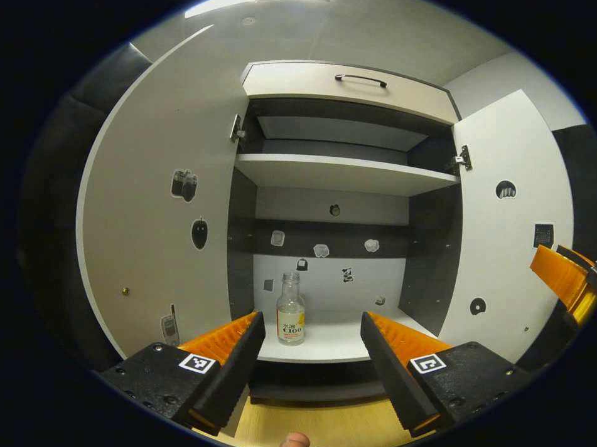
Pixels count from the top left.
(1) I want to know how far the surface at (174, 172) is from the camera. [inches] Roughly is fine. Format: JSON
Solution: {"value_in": 7}
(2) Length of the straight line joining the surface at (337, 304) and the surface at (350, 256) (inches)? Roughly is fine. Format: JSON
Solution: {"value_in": 7}
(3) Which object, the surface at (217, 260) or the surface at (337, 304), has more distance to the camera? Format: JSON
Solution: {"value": "surface at (337, 304)"}
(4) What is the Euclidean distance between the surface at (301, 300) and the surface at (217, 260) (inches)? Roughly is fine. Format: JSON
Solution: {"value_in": 8}
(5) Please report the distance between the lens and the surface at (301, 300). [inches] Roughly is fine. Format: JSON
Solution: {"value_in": 15}
